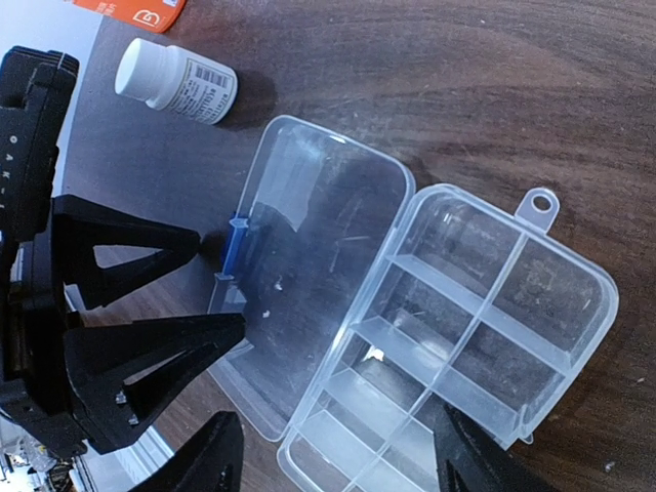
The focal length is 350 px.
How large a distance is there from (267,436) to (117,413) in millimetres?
78

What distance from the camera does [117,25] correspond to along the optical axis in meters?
0.332

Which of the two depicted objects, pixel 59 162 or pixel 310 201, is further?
pixel 59 162

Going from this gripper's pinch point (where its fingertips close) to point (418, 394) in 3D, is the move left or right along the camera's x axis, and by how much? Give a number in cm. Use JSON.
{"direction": "right", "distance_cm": 2.8}

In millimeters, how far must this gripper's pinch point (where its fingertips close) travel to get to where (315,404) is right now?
37

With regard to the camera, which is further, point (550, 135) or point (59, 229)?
point (59, 229)

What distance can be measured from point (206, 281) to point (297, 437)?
96mm

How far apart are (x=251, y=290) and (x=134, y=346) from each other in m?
0.066

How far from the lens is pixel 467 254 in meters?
0.103

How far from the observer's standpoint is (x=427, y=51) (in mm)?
110

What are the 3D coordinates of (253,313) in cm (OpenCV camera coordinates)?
(-3.7, 3.3, 15.9)

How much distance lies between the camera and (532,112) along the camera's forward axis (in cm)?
9.1

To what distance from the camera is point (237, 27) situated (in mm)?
174

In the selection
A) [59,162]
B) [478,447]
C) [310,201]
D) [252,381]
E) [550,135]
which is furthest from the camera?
[59,162]

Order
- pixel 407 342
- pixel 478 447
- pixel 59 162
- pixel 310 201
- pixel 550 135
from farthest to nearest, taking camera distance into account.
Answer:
pixel 59 162 > pixel 310 201 > pixel 407 342 > pixel 550 135 > pixel 478 447

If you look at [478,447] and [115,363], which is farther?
[115,363]

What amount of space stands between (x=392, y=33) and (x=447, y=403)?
0.448 feet

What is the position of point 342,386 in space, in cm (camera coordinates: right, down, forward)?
(0.4, 5.4, 12.4)

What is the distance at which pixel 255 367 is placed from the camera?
0.158 m

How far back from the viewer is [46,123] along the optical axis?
0.066 m

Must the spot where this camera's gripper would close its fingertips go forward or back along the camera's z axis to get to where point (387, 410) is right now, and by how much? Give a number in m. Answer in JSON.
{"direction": "forward", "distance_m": 0.025}

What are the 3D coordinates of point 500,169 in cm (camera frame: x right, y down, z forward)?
(5.2, -2.3, 9.7)

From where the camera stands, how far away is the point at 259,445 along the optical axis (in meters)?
0.158

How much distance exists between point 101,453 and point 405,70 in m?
0.196

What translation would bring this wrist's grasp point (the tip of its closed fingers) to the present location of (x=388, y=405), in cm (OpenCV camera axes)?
(1.9, 0.5, 2.5)

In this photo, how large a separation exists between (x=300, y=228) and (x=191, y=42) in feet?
0.568

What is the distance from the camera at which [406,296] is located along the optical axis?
113 millimetres
